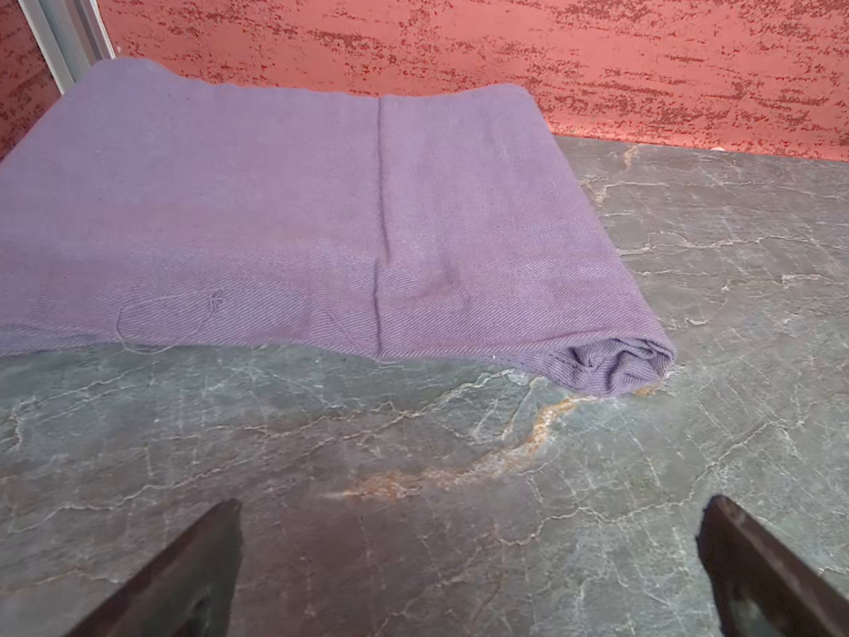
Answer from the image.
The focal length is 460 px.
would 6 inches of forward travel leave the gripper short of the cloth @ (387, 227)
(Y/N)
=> Y
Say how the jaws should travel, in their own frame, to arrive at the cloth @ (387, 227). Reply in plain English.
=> It's 2.0 inches to the left, 0.8 inches down and 7.6 inches forward.
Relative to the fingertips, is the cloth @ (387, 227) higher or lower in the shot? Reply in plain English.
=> The cloth @ (387, 227) is higher in the shot.
